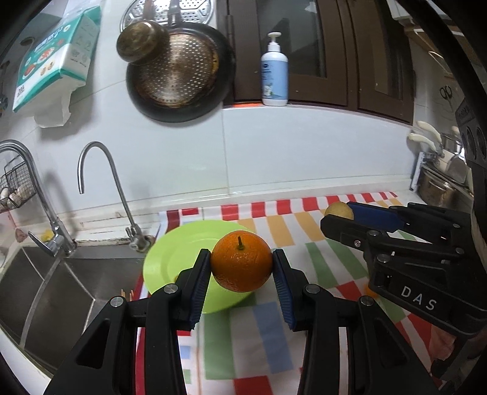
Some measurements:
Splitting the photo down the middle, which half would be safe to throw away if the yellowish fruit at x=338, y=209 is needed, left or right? Left.
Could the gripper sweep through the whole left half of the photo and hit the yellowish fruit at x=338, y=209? No.
